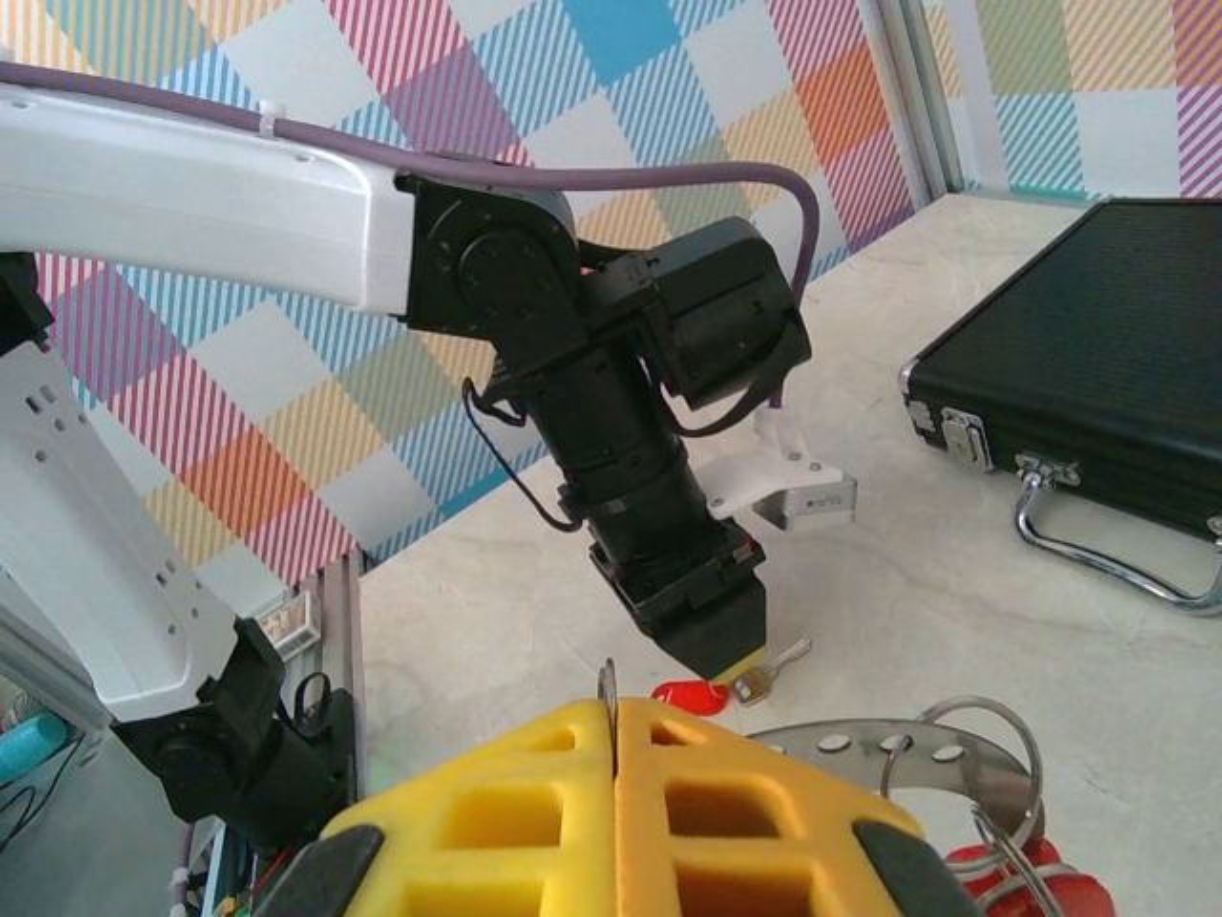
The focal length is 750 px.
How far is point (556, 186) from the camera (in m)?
0.279
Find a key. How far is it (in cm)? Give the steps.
Position in the image: (753, 686)
Edge pixels: (736, 698), (810, 648)
Size in pixels = sqrt((810 - 736)^2 + (698 - 648)^2) = 89 px
Real size ≈ 5.0 cm
Distance = focal length * real size / size in pixels = 750 * 5.0 / 89 = 42.1 cm
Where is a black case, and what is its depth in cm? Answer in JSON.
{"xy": [1083, 367], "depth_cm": 38.6}
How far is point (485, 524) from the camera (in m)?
0.686
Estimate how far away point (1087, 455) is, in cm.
36.9
